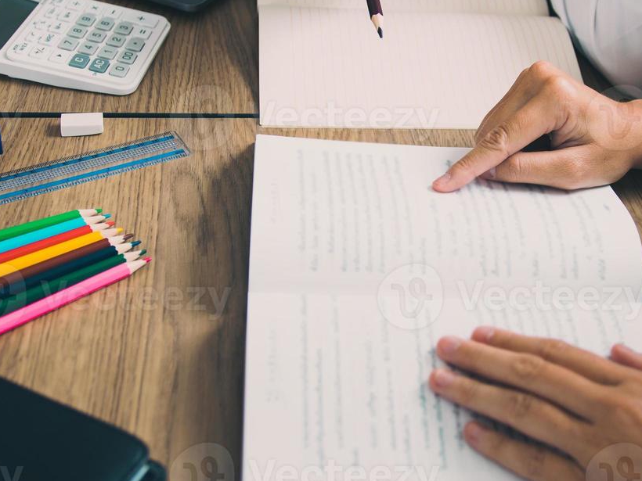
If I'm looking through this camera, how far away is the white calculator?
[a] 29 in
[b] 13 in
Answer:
a
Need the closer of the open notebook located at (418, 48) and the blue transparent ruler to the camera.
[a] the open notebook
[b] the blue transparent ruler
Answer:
b
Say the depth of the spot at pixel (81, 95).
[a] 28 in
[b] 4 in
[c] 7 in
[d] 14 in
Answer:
a
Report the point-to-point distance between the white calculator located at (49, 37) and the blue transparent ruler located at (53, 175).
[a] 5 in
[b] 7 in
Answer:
a
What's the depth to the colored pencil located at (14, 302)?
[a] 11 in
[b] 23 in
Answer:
b
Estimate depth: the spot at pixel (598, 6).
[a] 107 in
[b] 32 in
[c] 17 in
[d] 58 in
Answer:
b
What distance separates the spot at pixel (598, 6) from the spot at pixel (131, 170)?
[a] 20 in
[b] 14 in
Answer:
b
